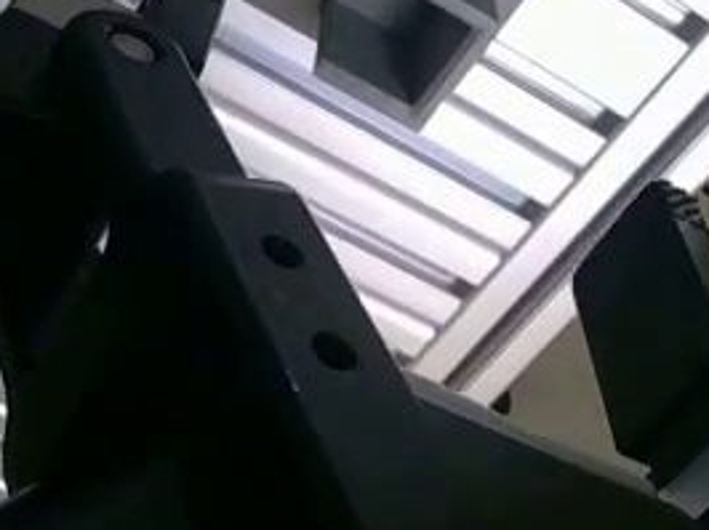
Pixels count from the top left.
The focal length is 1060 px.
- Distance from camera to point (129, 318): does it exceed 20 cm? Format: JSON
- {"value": false}
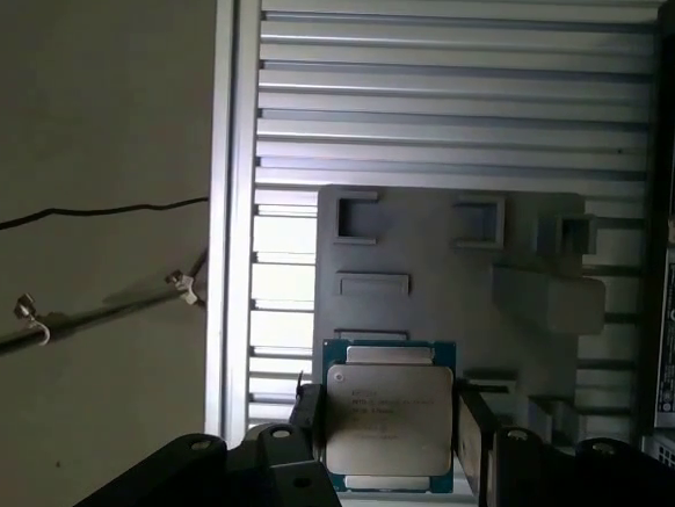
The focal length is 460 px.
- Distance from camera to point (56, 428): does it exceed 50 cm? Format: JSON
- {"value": true}
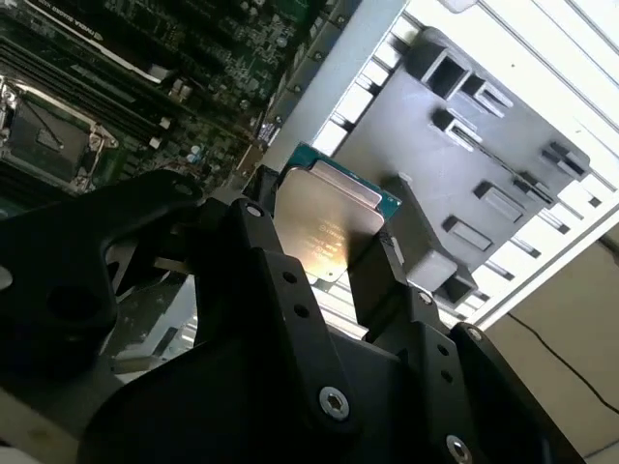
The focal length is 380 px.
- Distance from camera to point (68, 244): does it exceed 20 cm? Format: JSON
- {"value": false}
